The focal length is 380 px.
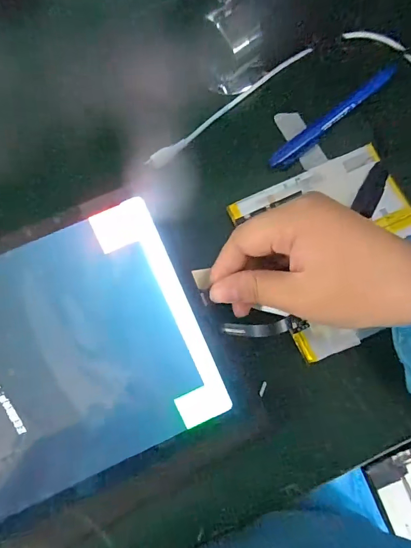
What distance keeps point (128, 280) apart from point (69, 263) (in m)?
0.032

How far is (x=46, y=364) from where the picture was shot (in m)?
0.209

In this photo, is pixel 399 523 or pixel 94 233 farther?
pixel 399 523

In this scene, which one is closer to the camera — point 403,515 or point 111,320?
point 111,320

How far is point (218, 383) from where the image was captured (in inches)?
8.93

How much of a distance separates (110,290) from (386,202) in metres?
0.211

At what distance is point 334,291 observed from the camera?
18.9 cm

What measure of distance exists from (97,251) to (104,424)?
4.04 inches

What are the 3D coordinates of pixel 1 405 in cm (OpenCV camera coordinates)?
(-11.1, 7.2, 20.8)

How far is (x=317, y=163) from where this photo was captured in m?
0.294

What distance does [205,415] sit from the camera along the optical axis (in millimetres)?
228

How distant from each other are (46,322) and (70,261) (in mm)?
36

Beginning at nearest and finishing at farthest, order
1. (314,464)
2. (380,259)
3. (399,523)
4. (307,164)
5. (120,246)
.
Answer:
(380,259) → (120,246) → (314,464) → (307,164) → (399,523)

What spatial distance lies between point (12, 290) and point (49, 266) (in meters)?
0.023

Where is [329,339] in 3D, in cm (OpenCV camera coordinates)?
(8.5, 4.5, 26.2)

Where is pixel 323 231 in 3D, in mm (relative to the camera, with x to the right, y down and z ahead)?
(58, -21, 187)

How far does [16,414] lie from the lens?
21.1 centimetres

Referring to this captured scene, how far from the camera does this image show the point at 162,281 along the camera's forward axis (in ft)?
0.703

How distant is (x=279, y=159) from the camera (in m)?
0.294

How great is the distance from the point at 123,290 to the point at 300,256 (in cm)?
9.7

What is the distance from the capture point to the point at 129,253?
0.688ft

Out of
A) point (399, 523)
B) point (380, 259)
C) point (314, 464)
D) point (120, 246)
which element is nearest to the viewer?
point (380, 259)
